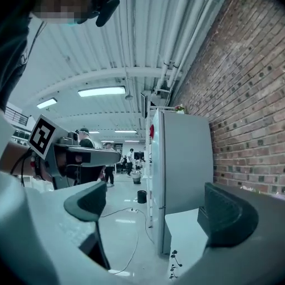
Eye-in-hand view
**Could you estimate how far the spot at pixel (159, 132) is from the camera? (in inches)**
26.3

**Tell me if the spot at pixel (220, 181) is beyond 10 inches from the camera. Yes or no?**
yes

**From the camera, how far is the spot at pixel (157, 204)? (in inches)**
23.5

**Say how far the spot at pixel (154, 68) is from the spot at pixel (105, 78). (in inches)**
47.2

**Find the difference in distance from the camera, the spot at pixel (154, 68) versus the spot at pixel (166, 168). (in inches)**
30.7

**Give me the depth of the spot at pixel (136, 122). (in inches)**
161.5

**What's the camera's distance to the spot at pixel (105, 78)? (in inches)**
66.9

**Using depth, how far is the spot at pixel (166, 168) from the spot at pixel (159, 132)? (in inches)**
11.6

